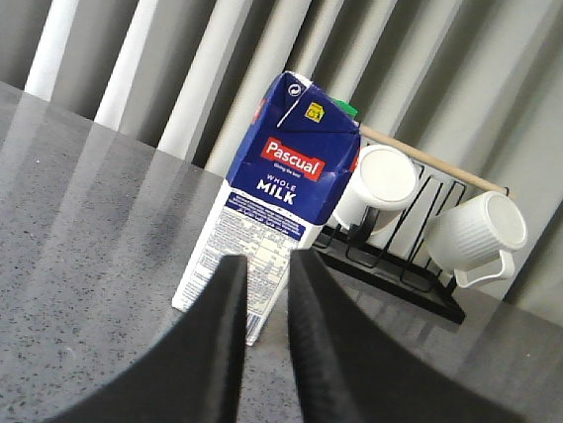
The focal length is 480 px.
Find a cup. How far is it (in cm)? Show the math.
Location: (480, 232)
Endpoints: (436, 263), (525, 222)
Apparent size = √((525 - 436)² + (263 - 222)²) = 98 px
Physical size ≈ 12.0 cm
Distance from the camera = focal length × physical size / apparent size = 480 × 12.0 / 98 = 58.8 cm
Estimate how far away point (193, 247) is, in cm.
50.4
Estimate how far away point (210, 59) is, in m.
0.768
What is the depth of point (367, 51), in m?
0.747
